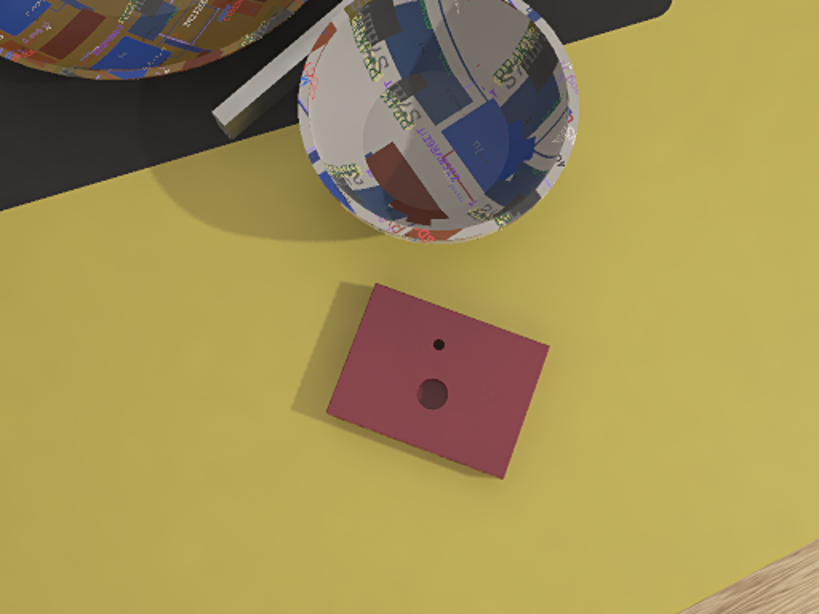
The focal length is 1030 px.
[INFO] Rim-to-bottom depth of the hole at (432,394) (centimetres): 0.8
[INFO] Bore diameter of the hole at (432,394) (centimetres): 1.5
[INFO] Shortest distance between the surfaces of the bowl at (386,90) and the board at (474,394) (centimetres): 2.7
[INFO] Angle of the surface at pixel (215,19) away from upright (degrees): 64
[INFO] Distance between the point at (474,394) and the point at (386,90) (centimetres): 15.9
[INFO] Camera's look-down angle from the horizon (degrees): 79
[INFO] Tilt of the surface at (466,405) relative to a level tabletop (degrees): 0
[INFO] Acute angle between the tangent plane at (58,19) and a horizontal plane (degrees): 24
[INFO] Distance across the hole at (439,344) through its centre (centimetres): 0.5
